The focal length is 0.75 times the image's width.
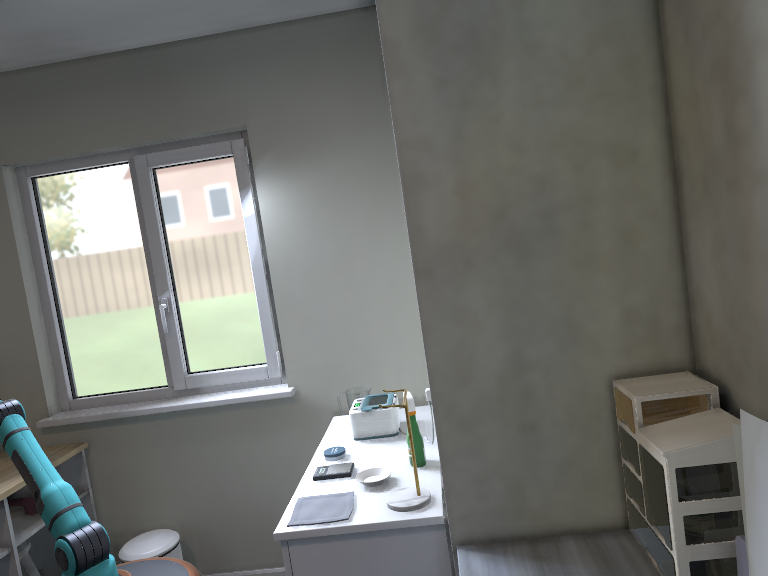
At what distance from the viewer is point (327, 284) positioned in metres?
2.556

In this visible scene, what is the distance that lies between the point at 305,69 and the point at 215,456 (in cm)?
176.9

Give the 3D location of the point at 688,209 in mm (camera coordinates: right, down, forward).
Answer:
(660, -170, 1261)

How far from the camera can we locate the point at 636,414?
47.33 inches

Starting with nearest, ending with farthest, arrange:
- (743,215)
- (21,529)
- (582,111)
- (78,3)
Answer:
(743,215)
(582,111)
(78,3)
(21,529)

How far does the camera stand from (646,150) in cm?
129.9

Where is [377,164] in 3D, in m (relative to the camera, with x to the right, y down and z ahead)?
(-0.028, -0.530, 2.494)

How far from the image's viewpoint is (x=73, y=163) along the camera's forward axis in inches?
105.50

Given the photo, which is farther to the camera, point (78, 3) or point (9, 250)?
point (9, 250)

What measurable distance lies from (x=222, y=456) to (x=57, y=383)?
888 millimetres

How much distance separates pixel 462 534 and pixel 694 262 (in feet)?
2.709

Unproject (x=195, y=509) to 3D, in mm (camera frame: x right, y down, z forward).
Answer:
(-873, 1026, 2694)

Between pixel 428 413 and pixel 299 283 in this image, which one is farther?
pixel 299 283

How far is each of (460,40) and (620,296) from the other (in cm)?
68.4

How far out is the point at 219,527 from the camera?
2.694m

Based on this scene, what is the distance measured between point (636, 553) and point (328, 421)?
155.8 cm

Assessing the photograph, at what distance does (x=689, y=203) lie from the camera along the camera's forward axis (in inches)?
49.29

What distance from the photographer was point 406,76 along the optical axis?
4.341ft

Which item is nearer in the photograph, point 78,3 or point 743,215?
point 743,215

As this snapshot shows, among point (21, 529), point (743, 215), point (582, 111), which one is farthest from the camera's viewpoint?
point (21, 529)

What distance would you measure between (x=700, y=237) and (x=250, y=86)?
1.940m

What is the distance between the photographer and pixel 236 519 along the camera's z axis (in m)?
2.684

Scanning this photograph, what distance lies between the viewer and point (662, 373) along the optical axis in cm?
133.9
